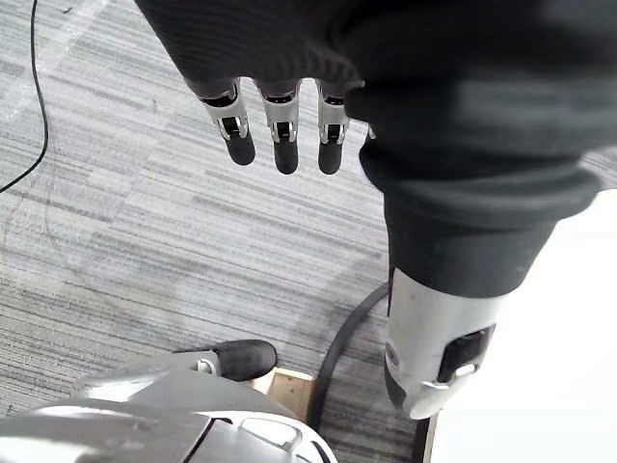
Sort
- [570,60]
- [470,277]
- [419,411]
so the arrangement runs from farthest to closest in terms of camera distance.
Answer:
[419,411], [470,277], [570,60]

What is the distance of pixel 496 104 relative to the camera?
4.4 cm

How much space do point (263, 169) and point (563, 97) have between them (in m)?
0.497

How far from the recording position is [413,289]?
0.231 feet

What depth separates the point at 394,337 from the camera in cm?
8.4

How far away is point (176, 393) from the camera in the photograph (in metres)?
0.156

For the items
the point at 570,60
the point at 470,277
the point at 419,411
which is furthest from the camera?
the point at 419,411

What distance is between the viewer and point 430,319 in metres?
0.072

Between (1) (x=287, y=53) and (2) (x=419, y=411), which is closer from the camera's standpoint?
(1) (x=287, y=53)

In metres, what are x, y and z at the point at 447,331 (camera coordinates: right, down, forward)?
(0.032, 0.022, 0.072)

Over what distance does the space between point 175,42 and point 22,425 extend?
0.155m

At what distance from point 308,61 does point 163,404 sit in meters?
0.162

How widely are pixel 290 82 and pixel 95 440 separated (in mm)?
157

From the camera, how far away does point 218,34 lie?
0.213 ft

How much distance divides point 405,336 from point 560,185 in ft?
0.164

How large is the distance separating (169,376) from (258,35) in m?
0.193

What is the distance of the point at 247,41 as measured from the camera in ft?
0.216

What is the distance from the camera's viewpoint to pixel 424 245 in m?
0.061

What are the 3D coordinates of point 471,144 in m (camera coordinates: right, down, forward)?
(0.025, -0.015, 0.047)

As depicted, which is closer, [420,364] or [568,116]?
[568,116]

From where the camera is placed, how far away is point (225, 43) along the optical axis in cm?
6.7

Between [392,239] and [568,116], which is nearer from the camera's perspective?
[568,116]

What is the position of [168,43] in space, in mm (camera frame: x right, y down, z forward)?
(-38, -50, 74)
